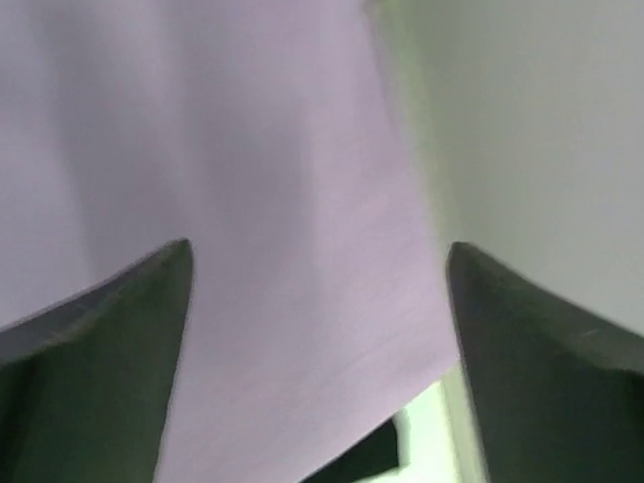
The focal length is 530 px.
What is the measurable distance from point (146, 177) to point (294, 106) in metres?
0.090

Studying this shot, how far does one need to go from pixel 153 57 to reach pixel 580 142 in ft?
0.671

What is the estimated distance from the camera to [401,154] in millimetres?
318

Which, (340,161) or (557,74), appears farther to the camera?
(340,161)

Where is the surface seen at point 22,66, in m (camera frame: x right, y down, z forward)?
(-0.137, -0.080, 0.228)

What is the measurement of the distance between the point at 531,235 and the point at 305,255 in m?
0.119

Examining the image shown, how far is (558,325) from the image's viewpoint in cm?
9.3

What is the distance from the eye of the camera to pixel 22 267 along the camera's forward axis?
22.9 cm

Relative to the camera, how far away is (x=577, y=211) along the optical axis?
22.3 cm

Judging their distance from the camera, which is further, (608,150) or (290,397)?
(290,397)

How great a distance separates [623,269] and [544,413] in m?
0.148

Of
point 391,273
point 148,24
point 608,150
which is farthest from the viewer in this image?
point 391,273

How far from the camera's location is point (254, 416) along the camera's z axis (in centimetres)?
27.1

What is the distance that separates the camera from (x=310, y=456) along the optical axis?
0.937ft

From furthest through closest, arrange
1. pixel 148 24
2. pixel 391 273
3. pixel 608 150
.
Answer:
pixel 391 273
pixel 148 24
pixel 608 150

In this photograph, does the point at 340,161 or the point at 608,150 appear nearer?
the point at 608,150

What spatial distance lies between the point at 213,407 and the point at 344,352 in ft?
0.260

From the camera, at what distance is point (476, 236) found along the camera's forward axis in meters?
0.284

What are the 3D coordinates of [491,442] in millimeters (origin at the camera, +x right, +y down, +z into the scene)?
(38, 44, 114)

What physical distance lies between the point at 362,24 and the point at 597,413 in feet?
0.897

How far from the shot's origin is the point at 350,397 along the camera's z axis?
29.7 centimetres

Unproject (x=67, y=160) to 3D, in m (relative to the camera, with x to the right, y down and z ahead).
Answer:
(-0.120, -0.038, 0.238)

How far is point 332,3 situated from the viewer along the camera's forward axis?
288 millimetres
